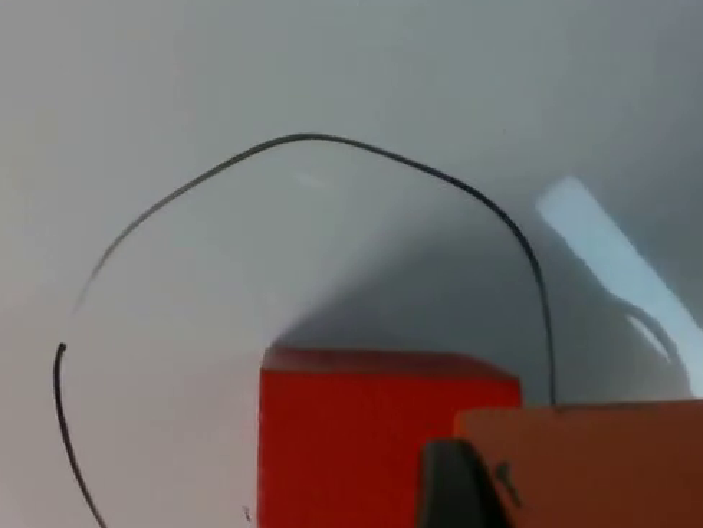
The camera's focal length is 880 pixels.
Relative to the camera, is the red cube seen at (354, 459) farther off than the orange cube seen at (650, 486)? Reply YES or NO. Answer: YES
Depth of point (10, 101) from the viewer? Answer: 22.0 cm
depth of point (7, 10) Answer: 22.1 cm
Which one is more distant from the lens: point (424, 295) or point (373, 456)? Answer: point (424, 295)
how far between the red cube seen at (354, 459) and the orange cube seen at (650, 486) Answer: 7.2 cm
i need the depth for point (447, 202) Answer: 22.6 cm
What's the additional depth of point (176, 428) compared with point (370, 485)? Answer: 5.1 cm
